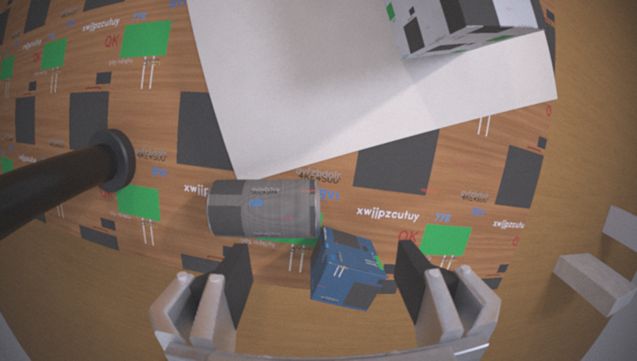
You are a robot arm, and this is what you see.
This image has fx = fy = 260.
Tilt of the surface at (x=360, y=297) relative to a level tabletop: 0°
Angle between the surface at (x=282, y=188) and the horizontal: 62°
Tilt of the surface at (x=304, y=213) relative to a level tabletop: 12°
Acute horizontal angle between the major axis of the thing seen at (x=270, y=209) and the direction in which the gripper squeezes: 1°
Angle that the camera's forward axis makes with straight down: 15°
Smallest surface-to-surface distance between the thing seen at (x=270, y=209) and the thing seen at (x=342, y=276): 1.0 cm
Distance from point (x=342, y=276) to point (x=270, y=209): 10.0 cm
